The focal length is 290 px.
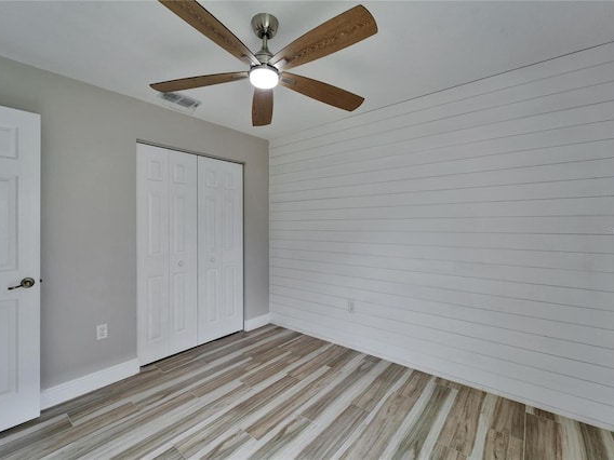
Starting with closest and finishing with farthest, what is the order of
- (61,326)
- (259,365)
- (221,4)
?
(221,4), (61,326), (259,365)

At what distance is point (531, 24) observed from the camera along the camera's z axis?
1782 millimetres

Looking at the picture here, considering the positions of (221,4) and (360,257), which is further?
(360,257)

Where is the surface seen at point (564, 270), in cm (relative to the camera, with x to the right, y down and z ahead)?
(180, 28, 209)

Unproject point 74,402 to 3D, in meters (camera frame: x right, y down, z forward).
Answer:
(-1.79, 1.32, 2.22)

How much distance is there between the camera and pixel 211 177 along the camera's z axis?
10.9 ft

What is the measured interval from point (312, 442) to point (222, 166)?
2.82 metres

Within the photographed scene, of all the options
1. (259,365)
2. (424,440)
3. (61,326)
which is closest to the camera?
(424,440)

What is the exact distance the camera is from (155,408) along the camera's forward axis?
2.16 m

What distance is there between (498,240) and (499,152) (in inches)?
26.9

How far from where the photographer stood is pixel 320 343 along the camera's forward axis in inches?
132

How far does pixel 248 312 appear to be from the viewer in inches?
147

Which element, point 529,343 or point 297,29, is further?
point 529,343

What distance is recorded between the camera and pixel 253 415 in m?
2.09

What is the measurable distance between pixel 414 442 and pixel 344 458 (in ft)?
1.57

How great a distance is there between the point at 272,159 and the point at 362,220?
5.23ft

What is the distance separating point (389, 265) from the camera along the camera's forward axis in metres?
2.91

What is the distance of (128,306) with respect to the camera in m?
2.63

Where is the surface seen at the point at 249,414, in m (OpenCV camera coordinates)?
(-0.42, 1.32, 2.10)

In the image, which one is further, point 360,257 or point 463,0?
point 360,257

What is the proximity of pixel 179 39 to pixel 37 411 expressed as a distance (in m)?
2.70

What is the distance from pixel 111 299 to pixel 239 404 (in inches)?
56.1

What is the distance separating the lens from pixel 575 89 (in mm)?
2054
